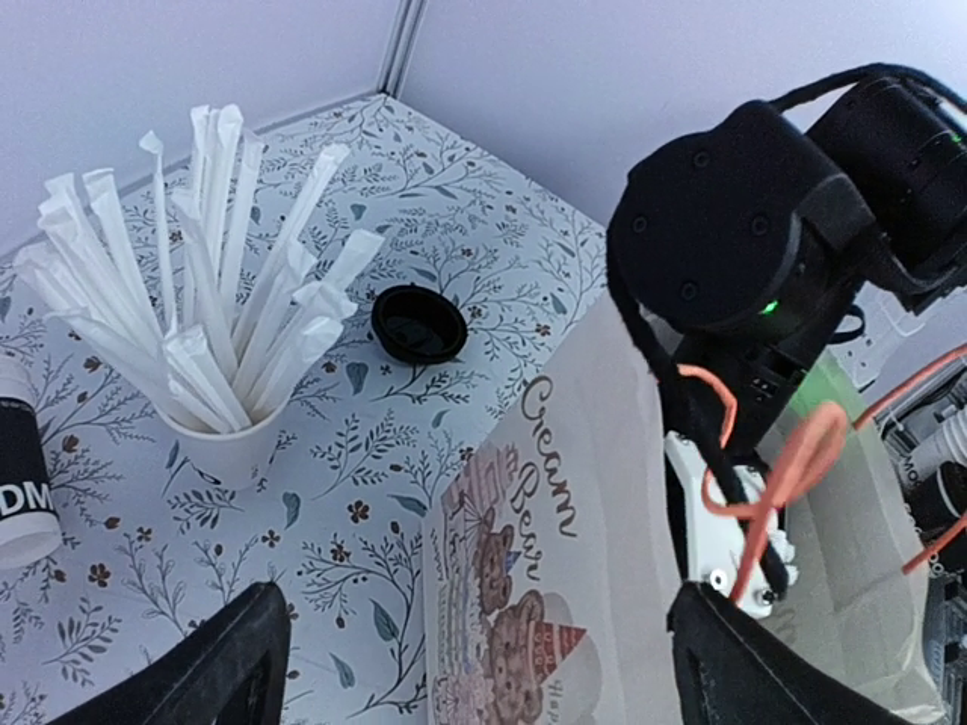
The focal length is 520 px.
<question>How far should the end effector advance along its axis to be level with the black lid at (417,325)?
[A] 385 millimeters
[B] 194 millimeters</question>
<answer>[A]</answer>
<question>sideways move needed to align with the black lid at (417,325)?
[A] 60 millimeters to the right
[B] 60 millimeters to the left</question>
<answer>[B]</answer>
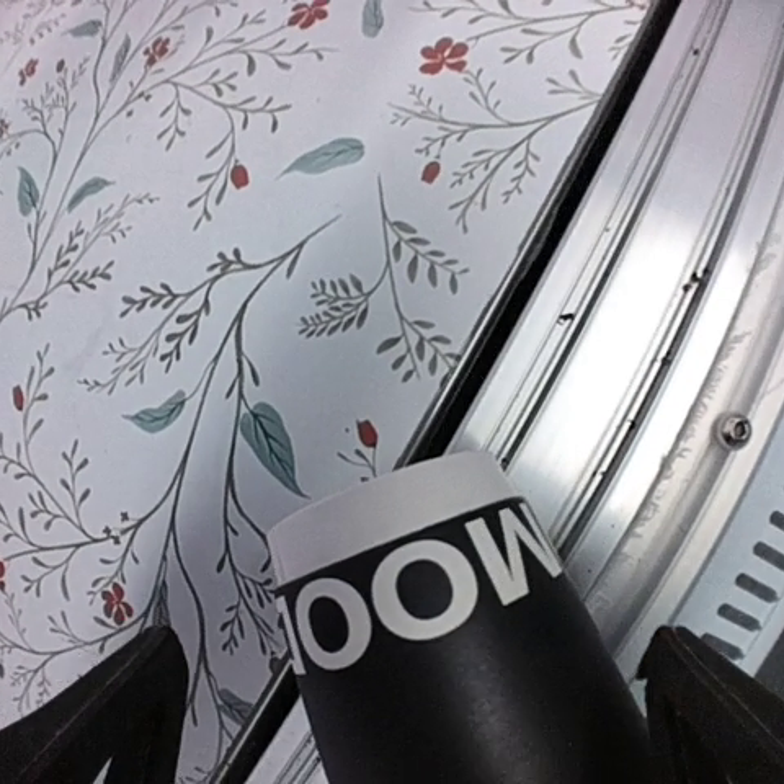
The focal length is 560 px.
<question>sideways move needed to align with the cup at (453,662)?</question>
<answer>7 millimeters to the right</answer>
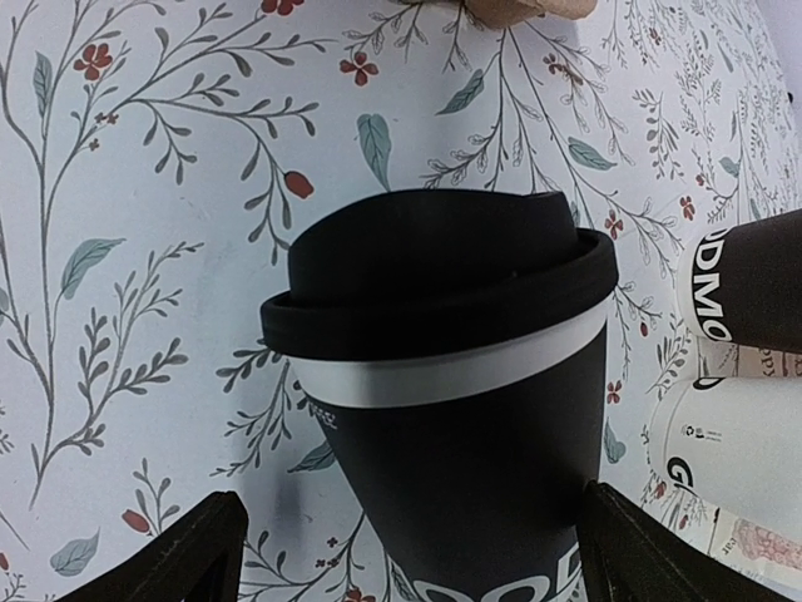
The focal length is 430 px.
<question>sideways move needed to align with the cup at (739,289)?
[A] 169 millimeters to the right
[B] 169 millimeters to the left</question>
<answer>[A]</answer>
